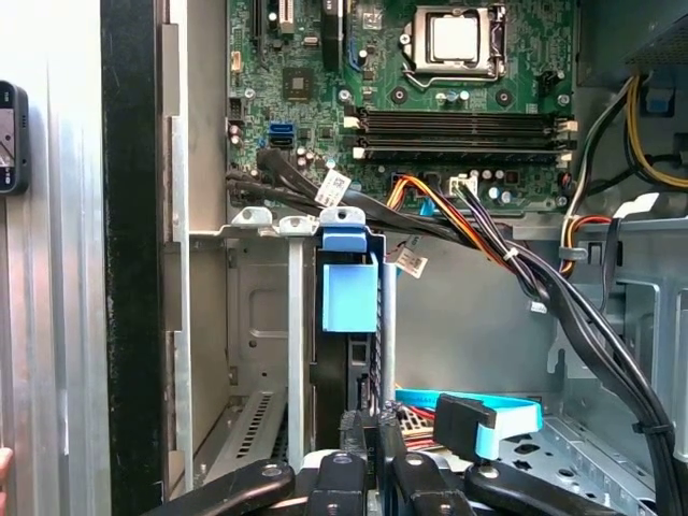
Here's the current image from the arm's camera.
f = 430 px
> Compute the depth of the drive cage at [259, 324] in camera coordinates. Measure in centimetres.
31.7 cm.
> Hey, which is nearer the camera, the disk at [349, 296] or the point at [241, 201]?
The disk at [349, 296].
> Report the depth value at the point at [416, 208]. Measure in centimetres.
29.5 cm.
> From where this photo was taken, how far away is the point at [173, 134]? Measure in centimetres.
14.9 cm.
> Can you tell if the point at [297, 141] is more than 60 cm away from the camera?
No.
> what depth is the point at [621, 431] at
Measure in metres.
0.253 m.
